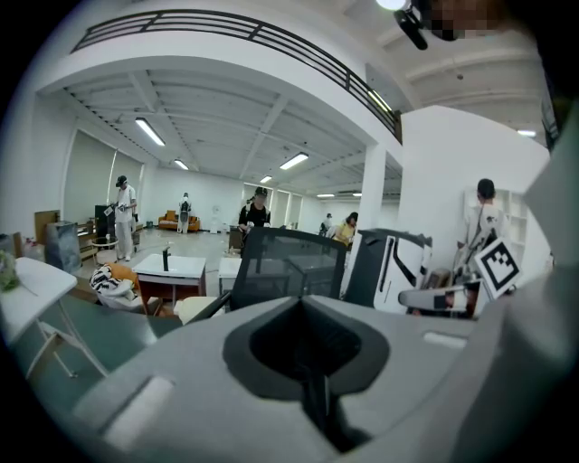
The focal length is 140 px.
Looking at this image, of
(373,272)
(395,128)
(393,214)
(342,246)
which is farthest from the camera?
(393,214)

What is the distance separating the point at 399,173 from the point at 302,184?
3.318 m

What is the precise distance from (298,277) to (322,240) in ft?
0.671

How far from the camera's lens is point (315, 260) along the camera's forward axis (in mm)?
614

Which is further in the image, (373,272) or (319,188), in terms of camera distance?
(319,188)

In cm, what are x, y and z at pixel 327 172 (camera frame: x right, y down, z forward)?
(90.4, -160.4, 358.3)

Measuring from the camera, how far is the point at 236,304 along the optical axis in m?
0.551

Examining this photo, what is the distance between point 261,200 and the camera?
189.0 cm

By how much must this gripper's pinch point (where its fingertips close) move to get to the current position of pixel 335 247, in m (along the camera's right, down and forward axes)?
(0.182, 0.029, 0.512)

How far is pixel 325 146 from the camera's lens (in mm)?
2610

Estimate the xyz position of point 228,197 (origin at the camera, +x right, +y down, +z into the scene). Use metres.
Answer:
(-2.607, -1.275, 5.015)

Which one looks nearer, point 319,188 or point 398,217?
point 398,217

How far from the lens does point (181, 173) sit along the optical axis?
13.461 feet

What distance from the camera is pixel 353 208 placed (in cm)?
484.4

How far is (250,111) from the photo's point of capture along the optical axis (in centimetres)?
170.8

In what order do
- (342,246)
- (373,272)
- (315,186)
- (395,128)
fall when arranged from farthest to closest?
(315,186)
(395,128)
(373,272)
(342,246)

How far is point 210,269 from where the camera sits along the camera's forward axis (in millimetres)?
2449

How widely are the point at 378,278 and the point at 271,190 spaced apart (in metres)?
4.797

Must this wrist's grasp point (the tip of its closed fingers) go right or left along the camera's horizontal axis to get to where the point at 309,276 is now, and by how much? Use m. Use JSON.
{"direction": "right", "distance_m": 0.061}

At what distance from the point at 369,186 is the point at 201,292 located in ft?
8.012

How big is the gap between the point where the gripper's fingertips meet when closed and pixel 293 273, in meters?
0.515

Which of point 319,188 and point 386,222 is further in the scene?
point 319,188

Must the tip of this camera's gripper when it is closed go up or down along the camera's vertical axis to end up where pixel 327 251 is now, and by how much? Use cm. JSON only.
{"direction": "down", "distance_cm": 5.0}

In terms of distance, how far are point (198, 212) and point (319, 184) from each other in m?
4.786

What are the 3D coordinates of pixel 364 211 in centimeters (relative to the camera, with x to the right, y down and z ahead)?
(102.4, -27.5, 187.7)

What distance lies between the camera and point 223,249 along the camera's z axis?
3.731 meters

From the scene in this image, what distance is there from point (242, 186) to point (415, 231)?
554.9 centimetres
